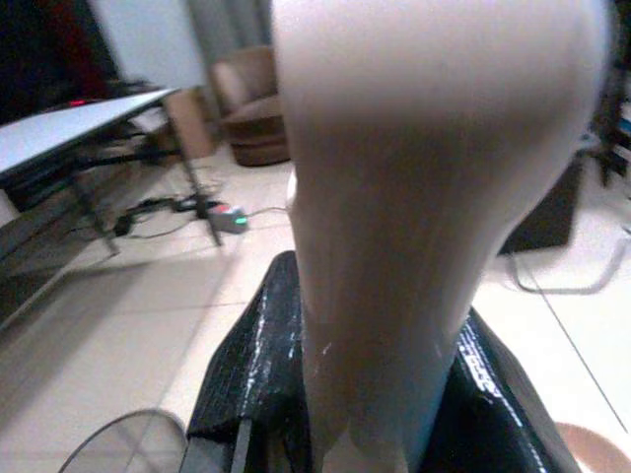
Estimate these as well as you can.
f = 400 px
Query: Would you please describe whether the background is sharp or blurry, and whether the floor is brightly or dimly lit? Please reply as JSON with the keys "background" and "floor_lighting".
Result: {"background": "blurry", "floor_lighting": "bright"}
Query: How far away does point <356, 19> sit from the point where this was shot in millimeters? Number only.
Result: 44
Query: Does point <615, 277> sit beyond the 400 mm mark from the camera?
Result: Yep
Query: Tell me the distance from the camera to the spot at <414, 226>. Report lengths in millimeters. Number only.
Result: 48
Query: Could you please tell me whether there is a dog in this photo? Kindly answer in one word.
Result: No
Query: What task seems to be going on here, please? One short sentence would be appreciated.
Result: A black gripper seems to be holding or grasping a smooth, pale object.
